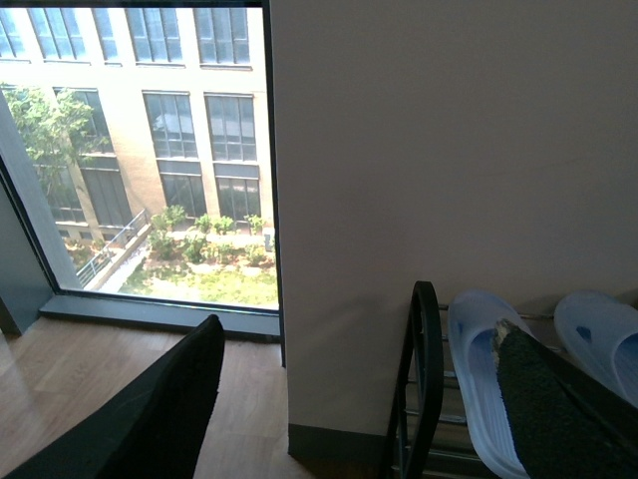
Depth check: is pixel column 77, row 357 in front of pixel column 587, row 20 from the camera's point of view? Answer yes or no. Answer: no
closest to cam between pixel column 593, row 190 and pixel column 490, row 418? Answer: Pixel column 490, row 418.
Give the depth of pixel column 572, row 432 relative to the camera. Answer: The camera is 70 millimetres from pixel column 572, row 432.
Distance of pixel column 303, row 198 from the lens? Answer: Depth: 501 millimetres.
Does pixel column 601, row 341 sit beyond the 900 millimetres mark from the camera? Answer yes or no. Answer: no
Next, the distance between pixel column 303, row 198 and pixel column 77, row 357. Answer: Estimated: 930 millimetres.
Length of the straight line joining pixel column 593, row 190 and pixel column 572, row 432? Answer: Just about 476 millimetres.
